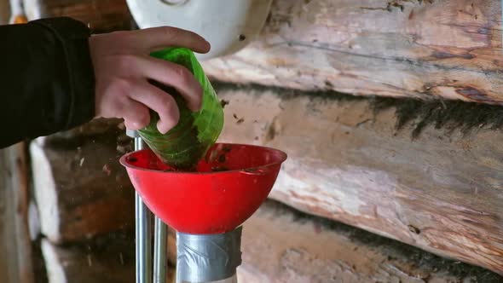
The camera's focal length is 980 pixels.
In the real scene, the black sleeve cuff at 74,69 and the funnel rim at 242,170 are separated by 21.1cm, point to point.
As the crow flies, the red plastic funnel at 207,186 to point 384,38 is 33.2cm.
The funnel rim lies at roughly 104.0cm from the camera.
